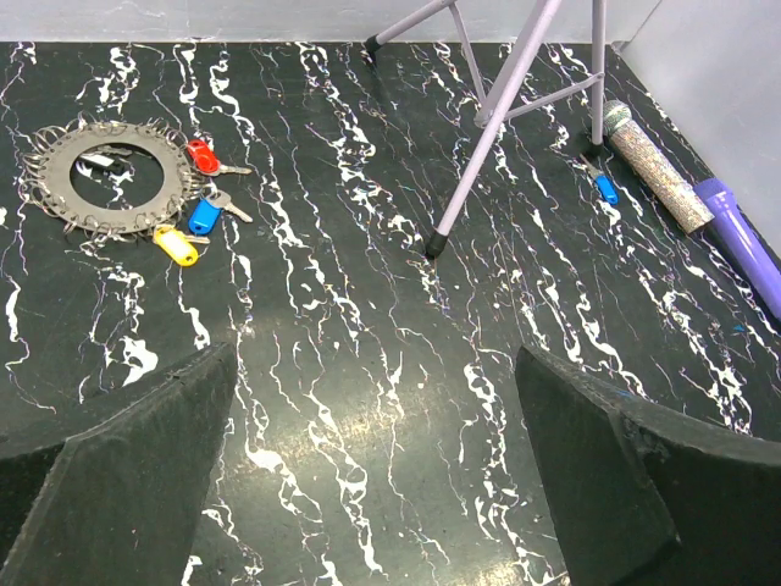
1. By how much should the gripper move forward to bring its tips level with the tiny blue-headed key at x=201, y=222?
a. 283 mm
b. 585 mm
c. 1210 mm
a. 283 mm
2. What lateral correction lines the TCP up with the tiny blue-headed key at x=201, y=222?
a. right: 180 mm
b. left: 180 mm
b. left: 180 mm
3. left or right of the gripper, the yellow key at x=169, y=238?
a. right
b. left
b. left
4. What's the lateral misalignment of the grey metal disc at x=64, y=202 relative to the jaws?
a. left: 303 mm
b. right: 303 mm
a. left: 303 mm
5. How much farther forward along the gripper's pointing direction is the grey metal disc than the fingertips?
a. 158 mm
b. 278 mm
b. 278 mm
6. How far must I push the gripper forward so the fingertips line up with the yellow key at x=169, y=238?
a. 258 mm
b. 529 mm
a. 258 mm
